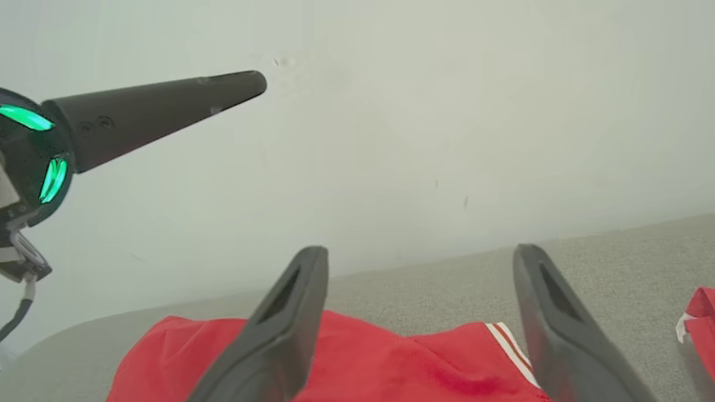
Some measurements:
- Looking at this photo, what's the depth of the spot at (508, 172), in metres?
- around 0.592 metres
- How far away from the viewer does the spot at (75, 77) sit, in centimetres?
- around 71.9 centimetres
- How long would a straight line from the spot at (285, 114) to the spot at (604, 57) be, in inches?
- around 16.1 inches
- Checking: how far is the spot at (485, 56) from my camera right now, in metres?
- around 0.543 metres
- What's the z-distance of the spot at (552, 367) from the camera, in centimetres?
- around 7.8 centimetres
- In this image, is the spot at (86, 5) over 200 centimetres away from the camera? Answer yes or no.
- no
